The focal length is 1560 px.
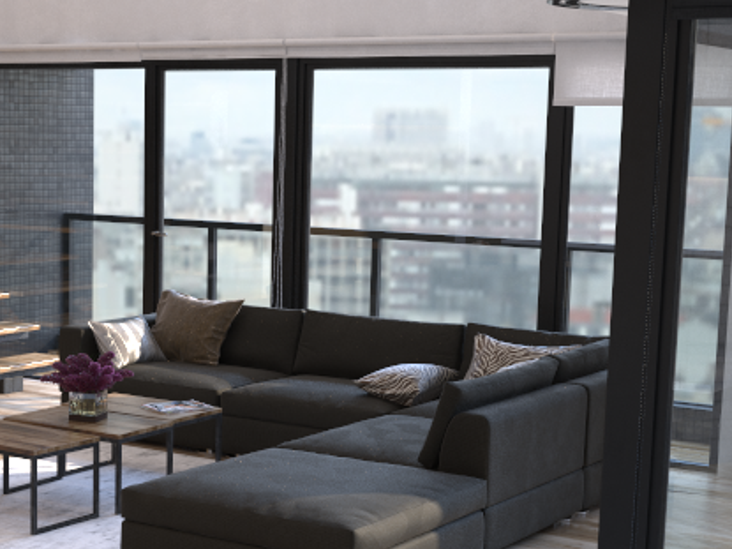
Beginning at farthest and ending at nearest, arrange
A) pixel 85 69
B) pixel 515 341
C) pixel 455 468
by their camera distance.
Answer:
1. pixel 85 69
2. pixel 515 341
3. pixel 455 468

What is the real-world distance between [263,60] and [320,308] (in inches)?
57.3

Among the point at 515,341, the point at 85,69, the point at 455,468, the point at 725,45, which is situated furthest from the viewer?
the point at 85,69

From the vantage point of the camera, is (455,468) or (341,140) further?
(341,140)

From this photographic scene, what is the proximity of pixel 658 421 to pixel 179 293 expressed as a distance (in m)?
4.92

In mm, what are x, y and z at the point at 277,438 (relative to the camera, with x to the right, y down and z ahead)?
(-433, 805, 7641)

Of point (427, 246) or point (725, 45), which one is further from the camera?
point (427, 246)

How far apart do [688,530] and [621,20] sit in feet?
13.8

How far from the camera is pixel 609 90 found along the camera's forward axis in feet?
26.2

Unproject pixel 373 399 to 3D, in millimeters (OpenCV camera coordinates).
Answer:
(33, 603, 7527)

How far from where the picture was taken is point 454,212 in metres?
8.56

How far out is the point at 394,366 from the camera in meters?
7.74

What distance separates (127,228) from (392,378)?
2.78 meters

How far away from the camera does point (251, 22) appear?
904cm

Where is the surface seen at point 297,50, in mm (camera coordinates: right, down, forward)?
(-392, -1253, 8888)

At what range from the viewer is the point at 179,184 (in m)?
9.48

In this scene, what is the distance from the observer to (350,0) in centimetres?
871

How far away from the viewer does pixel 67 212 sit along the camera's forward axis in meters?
9.91

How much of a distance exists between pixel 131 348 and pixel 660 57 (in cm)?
473

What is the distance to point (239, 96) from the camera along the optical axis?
9.22 meters

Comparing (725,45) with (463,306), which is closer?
(725,45)

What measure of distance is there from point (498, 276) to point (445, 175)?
622 millimetres

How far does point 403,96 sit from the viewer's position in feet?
28.5
